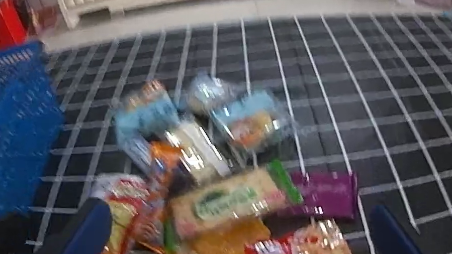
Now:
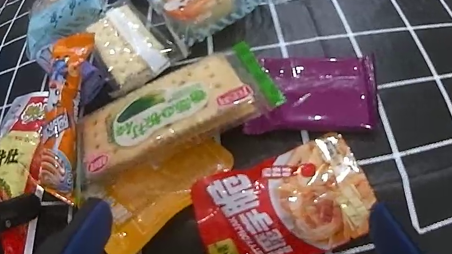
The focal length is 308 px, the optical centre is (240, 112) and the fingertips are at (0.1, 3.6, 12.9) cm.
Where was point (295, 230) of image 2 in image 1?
out of view
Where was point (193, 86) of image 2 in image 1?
[248, 188]
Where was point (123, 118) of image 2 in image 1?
[202, 203]
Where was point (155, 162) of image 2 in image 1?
[223, 231]
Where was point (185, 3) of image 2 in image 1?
[243, 132]
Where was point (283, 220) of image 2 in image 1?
out of view
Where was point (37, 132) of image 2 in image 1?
[134, 205]
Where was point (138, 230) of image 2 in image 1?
out of view
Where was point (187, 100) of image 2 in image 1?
[245, 196]
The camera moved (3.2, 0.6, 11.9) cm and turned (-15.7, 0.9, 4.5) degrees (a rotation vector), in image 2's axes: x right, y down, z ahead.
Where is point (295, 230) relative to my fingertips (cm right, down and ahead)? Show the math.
Same point in image 1: out of view, so can't triangulate
Estimated depth: about 13.6 cm
Right of the camera: about 2.6 cm
Down from the camera: about 5.6 cm
From the fingertips = (right, down, depth) - fingertips = (2.6, 5.6, 13.6) - (0.1, 3.6, 12.9) = (2.5, 2.0, 0.7) cm
Would the fingertips close on that exact spot? no
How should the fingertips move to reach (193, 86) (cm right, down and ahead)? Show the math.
Same point in image 1: (248, 188)
Lens distortion: small
Without the rotation = (248, 188) rotated by (15.7, -0.9, -4.5) degrees = (245, 102)
Disparity in x = 245 - 193 = 52 px
Pixels from centre = 245 - 240 = 5 px
Depth = (focal length * move right - pixels from centre * move ahead) / disparity = (308 * 3.2 - 5 * 11.9) / 52 = (985.6 - 59.5) / 52 = 926.1 / 52 = 17.8 cm
Right of the camera = (x - centre x) * depth / focal length = (193 - 240) * 17.8 / 308 = -2.7 cm
Down from the camera = (y - centre y) * depth / focal length = (86 - 112) * 17.8 / 308 = -1.5 cm
From the fingertips = (right, down, depth) - fingertips = (-2.7, -1.5, 17.8) - (0.1, 3.6, 12.9) = (-2.8, -5.1, 4.9) cm
Would the fingertips close on that exact spot? no
